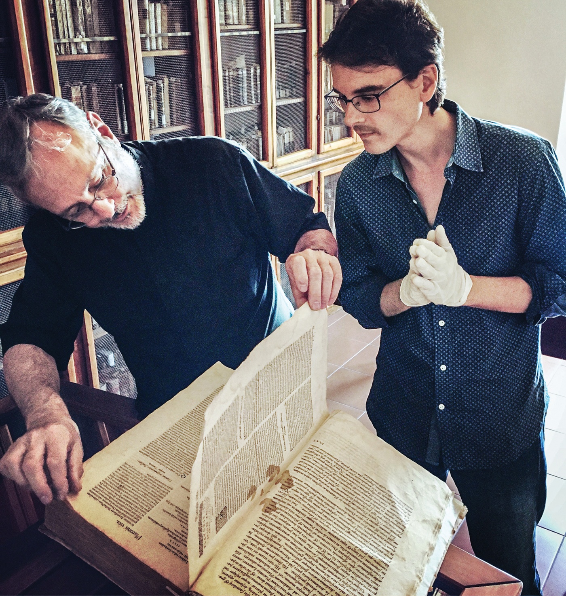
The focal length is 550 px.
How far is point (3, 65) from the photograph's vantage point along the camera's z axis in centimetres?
185

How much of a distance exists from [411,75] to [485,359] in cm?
59

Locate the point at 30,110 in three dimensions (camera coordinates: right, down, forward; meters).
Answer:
(-0.46, -0.34, 1.01)

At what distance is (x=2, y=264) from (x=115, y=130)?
0.73 metres

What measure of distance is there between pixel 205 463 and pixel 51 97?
80cm

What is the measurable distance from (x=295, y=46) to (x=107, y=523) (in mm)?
2974

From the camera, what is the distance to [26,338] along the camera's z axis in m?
1.13

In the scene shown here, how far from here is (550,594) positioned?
68.5 inches

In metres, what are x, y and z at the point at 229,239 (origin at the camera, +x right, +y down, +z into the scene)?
(-0.13, -0.14, 1.31)

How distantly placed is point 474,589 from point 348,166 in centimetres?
85

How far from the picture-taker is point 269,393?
769 mm

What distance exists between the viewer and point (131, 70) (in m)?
2.21

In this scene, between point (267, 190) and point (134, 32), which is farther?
point (134, 32)

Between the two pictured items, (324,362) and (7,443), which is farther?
(7,443)

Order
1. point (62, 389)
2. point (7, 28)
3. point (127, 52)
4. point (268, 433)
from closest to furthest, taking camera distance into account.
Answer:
point (268, 433), point (62, 389), point (7, 28), point (127, 52)

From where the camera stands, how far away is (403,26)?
103 cm

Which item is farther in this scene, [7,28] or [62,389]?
[7,28]

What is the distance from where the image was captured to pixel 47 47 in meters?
1.90

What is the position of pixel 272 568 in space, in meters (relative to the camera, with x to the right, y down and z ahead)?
(-0.01, 0.33, 0.67)

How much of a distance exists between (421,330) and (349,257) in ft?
0.74

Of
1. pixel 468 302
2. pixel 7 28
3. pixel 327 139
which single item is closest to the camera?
pixel 468 302

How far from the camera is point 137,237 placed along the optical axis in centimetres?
125

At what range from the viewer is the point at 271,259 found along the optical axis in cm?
317
